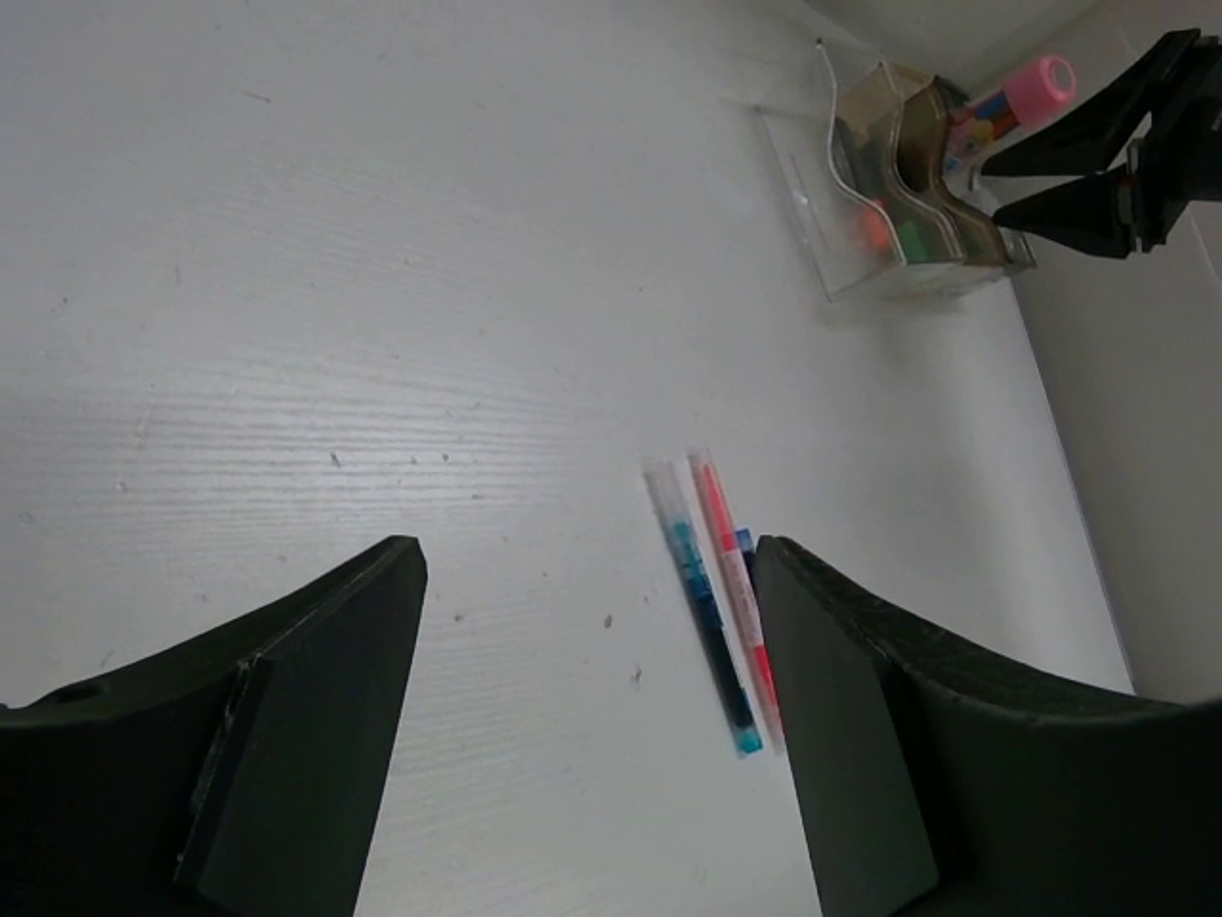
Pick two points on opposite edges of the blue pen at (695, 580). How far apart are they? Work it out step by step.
Physical span ≈ 14.2 cm
Edges: (656, 463), (752, 751)
Span in the image = √((752 − 656)² + (751 − 463)²) = 304 px
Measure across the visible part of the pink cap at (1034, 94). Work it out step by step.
Physical span ≈ 5.2 cm
Edges: (1010, 108), (1074, 73)
Span in the image = √((1074 − 1010)² + (108 − 73)²) = 73 px
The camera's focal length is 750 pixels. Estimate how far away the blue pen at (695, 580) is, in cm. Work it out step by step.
Depth = focal length × physical span / span in the image = 750 × 14.2 / 304 = 35.0 cm
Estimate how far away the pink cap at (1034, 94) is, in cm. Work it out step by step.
Depth = focal length × physical span / span in the image = 750 × 5.2 / 73 = 53.4 cm
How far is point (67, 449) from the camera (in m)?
0.215
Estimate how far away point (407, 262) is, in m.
0.305
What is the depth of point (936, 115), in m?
0.563
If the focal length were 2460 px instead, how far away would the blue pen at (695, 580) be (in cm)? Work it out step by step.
Depth = focal length × physical span / span in the image = 2460 × 14.2 / 304 = 114.9 cm
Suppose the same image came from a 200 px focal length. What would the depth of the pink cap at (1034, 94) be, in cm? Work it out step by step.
Depth = focal length × physical span / span in the image = 200 × 5.2 / 73 = 14.2 cm
